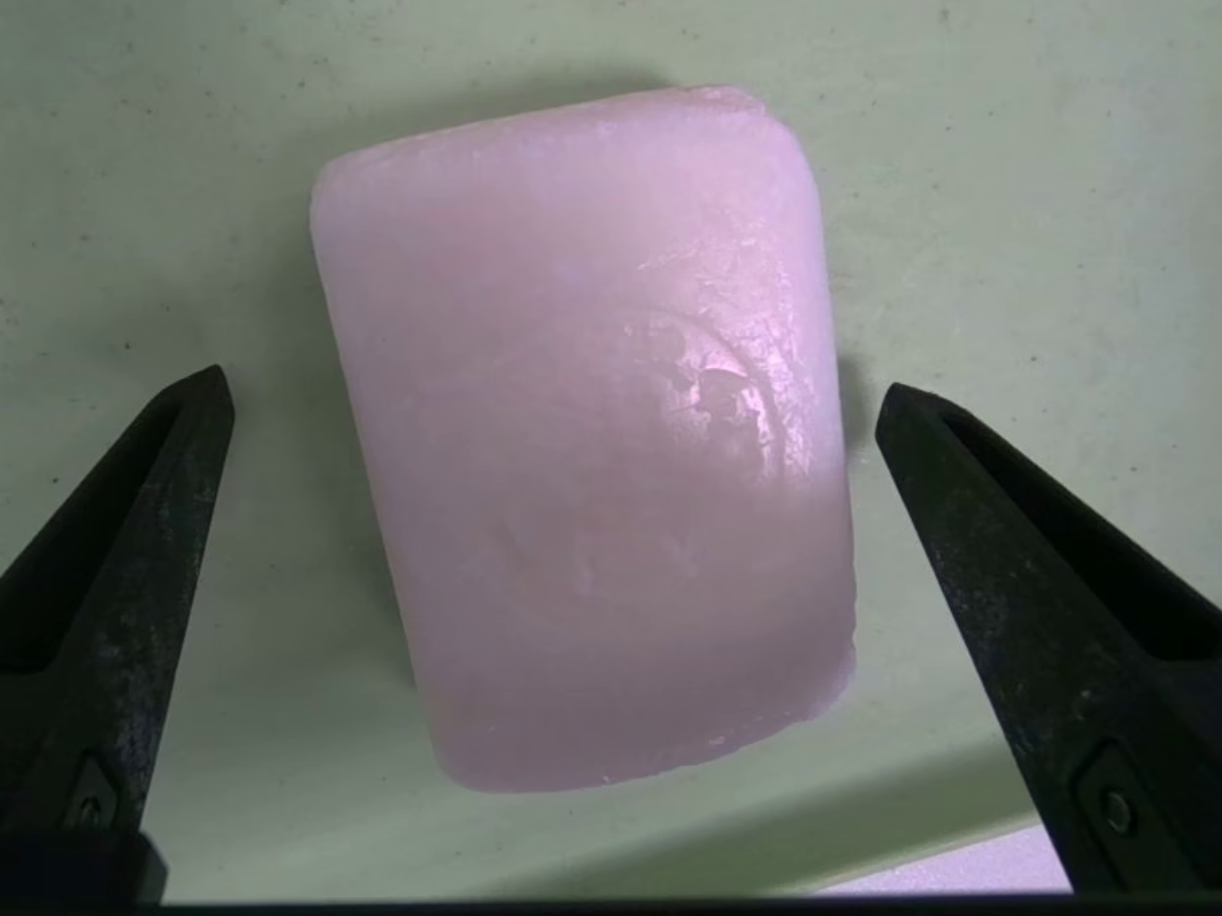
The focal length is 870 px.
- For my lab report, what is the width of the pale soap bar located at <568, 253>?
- Probably around 59 millimetres.
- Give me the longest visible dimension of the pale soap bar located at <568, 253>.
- Best guess, 85 millimetres.
